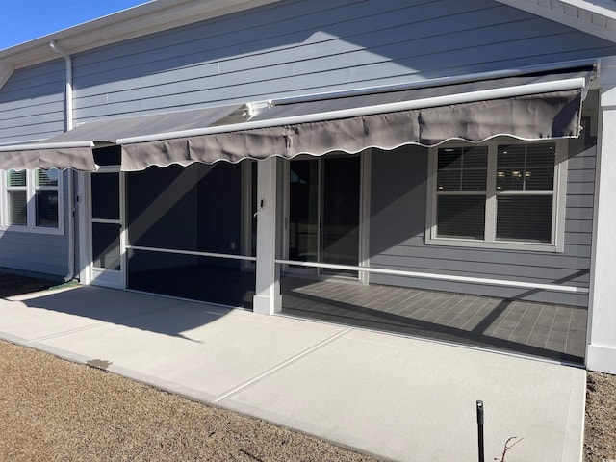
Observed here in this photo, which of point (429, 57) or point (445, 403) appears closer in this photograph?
point (445, 403)

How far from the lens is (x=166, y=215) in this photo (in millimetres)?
9664

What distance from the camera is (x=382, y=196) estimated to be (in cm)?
777

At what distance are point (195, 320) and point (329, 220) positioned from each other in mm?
3537

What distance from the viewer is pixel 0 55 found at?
27.9 feet

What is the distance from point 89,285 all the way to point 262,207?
161 inches

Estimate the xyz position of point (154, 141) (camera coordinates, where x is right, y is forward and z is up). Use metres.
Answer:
(-1.63, 4.70, 0.95)

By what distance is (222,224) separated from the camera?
1021cm

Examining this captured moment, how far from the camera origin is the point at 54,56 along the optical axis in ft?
26.9

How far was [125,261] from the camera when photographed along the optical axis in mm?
7551

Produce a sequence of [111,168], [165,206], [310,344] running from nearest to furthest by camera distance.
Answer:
[310,344]
[111,168]
[165,206]

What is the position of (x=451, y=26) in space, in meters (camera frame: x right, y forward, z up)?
(1.54, 4.74, 2.18)

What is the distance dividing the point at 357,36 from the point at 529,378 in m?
4.09

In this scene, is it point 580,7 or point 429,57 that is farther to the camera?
point 429,57

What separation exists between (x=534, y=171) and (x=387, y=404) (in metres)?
4.49

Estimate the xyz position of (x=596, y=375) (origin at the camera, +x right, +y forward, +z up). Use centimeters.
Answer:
(256, 395, -129)

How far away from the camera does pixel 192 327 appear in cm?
537

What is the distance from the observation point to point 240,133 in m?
4.23

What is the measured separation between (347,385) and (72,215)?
257 inches

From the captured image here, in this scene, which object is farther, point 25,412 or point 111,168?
point 111,168

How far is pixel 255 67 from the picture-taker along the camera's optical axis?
6.04 metres

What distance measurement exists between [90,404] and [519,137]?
3698 mm

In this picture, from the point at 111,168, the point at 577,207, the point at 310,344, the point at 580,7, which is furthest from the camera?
the point at 111,168
